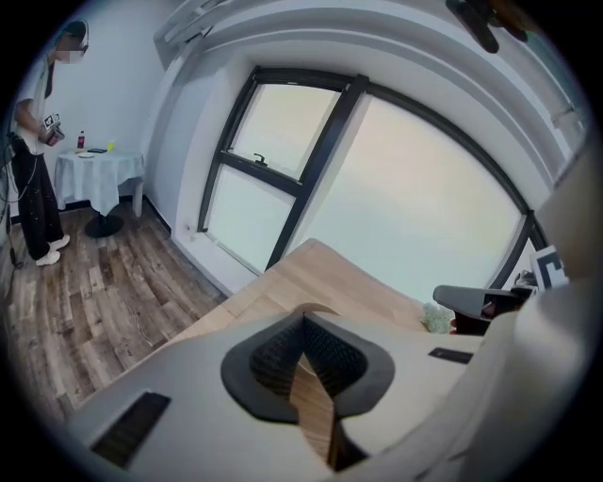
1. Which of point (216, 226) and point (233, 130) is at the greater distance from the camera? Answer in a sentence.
Of the two, point (216, 226) and point (233, 130), the farther is point (216, 226).
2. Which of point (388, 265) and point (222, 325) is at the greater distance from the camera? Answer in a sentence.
Of the two, point (388, 265) and point (222, 325), the farther is point (388, 265).
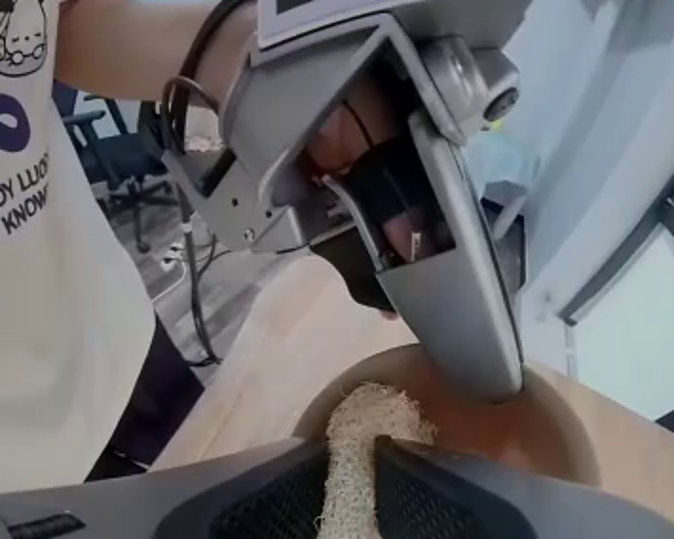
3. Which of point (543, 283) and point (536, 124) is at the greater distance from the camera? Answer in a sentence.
Of the two, point (543, 283) and point (536, 124), the farther is point (536, 124).
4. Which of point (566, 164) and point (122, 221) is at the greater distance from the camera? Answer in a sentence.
Of the two, point (566, 164) and point (122, 221), the farther is point (122, 221).
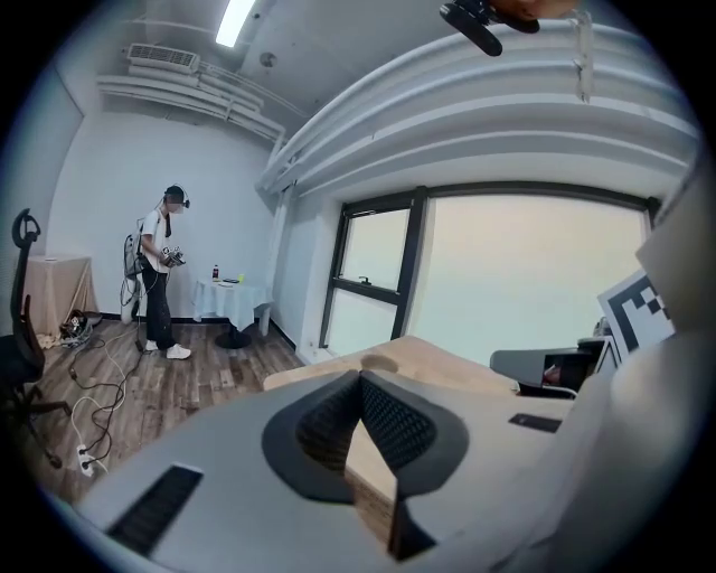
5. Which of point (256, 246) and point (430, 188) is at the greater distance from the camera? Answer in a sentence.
Of the two, point (256, 246) and point (430, 188), the farther is point (256, 246).
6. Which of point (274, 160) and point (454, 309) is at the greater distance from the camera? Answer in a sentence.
Of the two, point (274, 160) and point (454, 309), the farther is point (274, 160).
